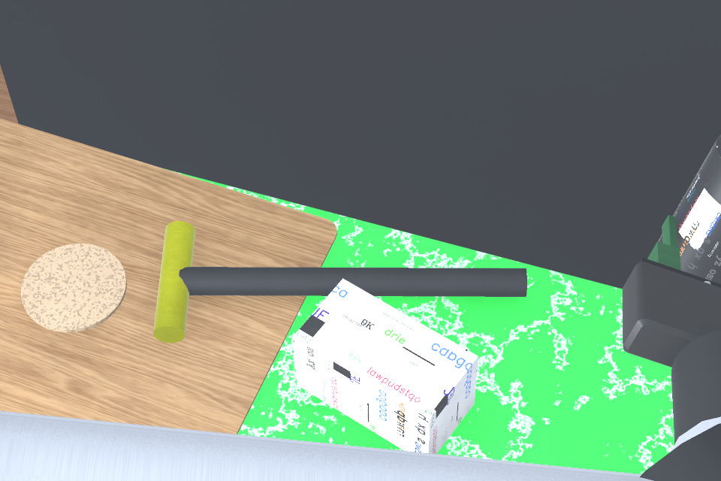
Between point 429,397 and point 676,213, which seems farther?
point 429,397

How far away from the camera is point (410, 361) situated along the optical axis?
1.163 m

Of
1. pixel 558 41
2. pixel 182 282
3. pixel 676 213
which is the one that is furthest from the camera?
pixel 558 41

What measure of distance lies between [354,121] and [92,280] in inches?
22.37

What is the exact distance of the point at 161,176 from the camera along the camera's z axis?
4.502ft

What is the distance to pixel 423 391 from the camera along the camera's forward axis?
1.147 meters

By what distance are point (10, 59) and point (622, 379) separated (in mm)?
1022

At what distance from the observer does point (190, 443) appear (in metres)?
0.728

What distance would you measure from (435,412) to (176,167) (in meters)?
0.934

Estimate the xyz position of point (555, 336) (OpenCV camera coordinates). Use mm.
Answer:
(166, 82, 1265)

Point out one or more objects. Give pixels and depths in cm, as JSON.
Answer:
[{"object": "coaster", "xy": [73, 288], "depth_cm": 129.5}]

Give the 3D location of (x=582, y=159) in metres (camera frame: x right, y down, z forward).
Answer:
(0.255, -0.093, 1.705)

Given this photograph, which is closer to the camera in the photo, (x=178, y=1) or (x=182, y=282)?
(x=182, y=282)

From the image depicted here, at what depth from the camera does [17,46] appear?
189.6 centimetres

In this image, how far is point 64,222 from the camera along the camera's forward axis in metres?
1.343

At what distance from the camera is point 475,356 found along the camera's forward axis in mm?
1165

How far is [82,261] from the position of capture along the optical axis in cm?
131.2

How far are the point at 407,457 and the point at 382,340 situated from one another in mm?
429
